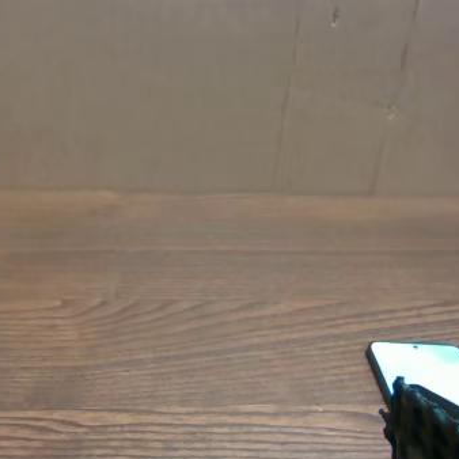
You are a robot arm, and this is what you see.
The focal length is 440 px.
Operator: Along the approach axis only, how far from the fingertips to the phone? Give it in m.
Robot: roughly 0.185 metres
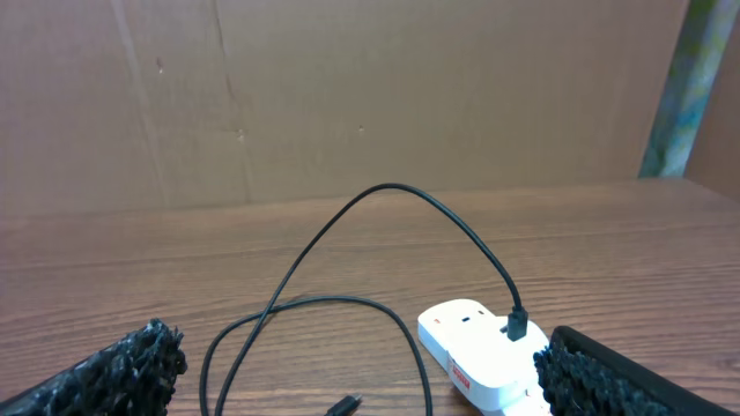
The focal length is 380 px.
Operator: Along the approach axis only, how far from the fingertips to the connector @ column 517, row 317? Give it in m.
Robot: roughly 0.129 metres
